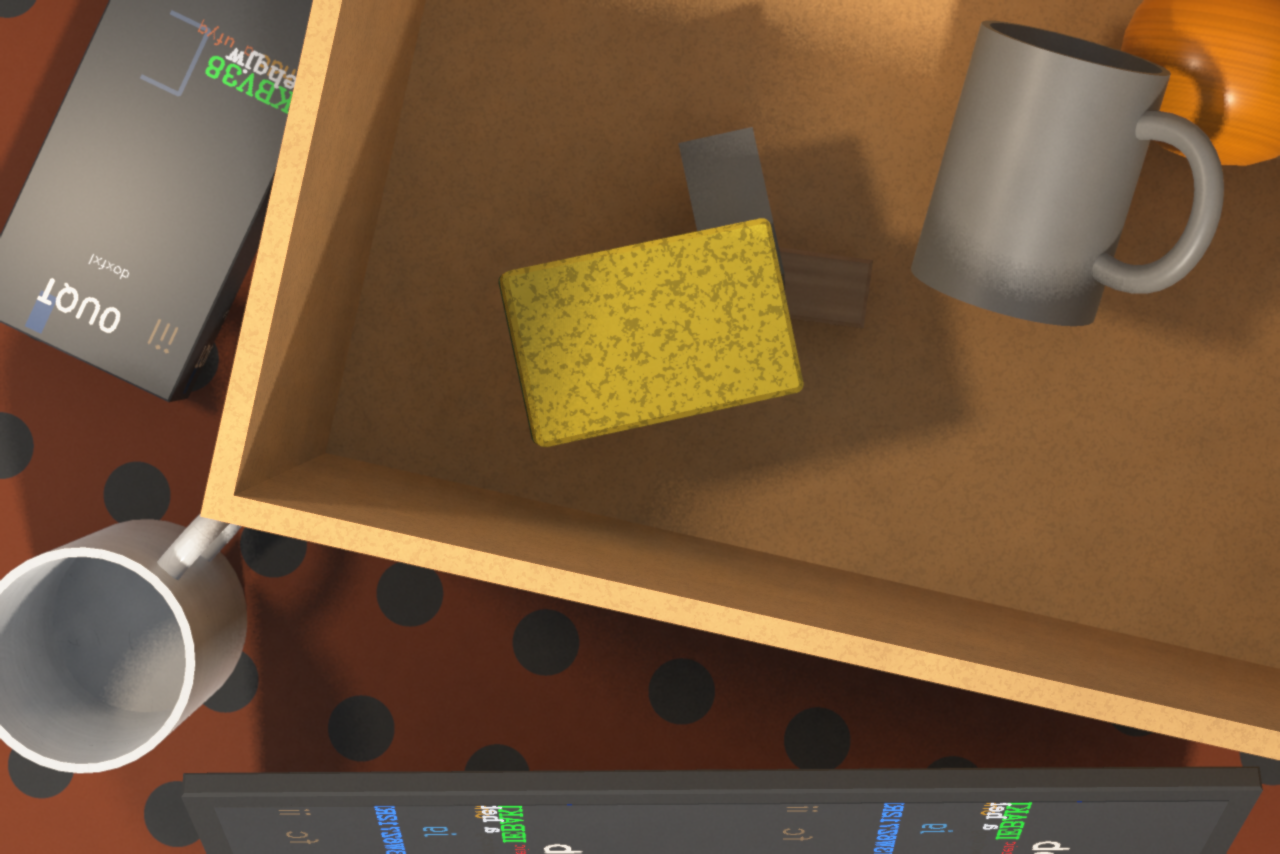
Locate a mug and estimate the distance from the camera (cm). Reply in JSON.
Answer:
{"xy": [116, 641], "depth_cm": 95.6}

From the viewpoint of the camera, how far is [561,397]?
2.805 feet

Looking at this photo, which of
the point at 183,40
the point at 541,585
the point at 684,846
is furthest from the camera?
the point at 183,40

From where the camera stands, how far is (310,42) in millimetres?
730

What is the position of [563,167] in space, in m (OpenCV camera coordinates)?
(-0.029, -0.098, 0.948)

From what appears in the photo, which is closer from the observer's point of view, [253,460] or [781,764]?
[253,460]

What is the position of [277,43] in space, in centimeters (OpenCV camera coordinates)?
(-13.2, -13.9, 90.9)

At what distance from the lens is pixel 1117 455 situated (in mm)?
954

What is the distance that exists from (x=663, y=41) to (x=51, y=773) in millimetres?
365

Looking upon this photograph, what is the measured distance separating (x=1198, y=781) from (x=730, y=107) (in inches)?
12.57

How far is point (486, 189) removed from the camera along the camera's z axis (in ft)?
3.113

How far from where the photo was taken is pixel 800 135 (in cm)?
94.8

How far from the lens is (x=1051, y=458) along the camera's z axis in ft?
3.129

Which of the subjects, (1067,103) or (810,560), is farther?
(810,560)

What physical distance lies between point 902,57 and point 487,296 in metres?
0.181

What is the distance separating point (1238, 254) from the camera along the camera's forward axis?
37.40 inches

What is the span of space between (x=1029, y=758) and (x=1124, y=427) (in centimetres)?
13.2

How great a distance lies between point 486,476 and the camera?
0.954 metres
